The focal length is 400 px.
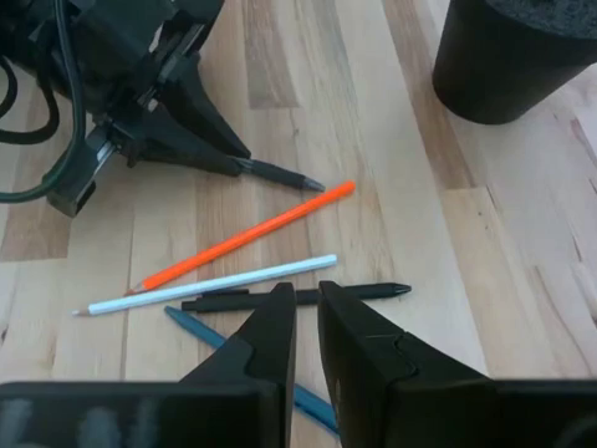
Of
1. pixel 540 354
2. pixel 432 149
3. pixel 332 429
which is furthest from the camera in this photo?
pixel 432 149

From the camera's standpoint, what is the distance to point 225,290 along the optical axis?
0.852ft

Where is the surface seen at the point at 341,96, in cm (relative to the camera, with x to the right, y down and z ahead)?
(3.5, -10.5, 33.7)

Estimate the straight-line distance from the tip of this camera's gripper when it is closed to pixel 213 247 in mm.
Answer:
171

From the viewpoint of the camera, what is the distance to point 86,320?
0.805 ft

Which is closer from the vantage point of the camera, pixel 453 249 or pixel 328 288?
pixel 328 288

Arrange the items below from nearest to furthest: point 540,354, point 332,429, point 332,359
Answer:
point 332,359 → point 332,429 → point 540,354

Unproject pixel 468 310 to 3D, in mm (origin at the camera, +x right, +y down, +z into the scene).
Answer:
(110, 56, 270)

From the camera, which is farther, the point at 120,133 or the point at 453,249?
the point at 453,249

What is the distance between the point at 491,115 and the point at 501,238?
3.91 inches

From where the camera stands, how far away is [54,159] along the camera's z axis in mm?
291

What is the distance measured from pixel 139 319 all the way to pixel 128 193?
0.093m

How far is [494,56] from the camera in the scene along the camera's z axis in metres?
0.272

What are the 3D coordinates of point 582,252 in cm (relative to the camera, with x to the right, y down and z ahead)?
(19.7, 2.0, 29.4)

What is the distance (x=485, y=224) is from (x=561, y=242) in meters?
0.053

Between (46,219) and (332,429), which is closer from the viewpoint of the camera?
(332,429)

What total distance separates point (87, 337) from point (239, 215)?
0.413 feet

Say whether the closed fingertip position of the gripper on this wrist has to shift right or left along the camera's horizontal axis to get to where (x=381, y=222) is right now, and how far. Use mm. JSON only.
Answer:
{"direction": "right", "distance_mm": 56}

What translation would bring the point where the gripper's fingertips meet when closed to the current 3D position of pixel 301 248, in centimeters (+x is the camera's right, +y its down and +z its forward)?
(0.0, -0.2, 16.8)

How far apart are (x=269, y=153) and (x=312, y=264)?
0.311 ft

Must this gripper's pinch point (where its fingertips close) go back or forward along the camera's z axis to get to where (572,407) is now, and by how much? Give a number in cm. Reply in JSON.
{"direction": "back", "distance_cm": 7.3}

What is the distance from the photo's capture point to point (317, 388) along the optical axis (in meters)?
0.241

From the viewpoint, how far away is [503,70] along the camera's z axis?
27.8 cm

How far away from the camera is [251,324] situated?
0.077 metres

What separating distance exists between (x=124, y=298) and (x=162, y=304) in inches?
0.94

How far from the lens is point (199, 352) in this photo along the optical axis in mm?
243

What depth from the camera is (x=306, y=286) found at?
0.267 meters
